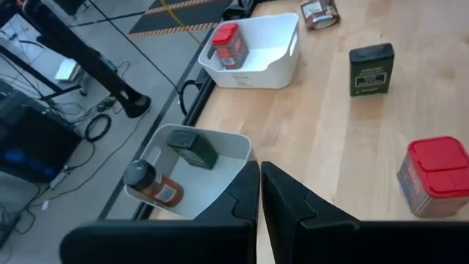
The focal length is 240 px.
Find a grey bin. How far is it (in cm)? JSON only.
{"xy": [228, 158], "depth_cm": 43.3}
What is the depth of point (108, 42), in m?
3.191
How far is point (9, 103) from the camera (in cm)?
182.5
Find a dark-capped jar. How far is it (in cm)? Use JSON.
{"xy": [153, 185], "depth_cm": 36.4}
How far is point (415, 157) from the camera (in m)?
0.253
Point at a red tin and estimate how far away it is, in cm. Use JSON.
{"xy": [225, 44], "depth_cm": 50.7}
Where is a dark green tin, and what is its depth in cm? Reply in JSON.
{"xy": [370, 69], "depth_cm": 35.9}
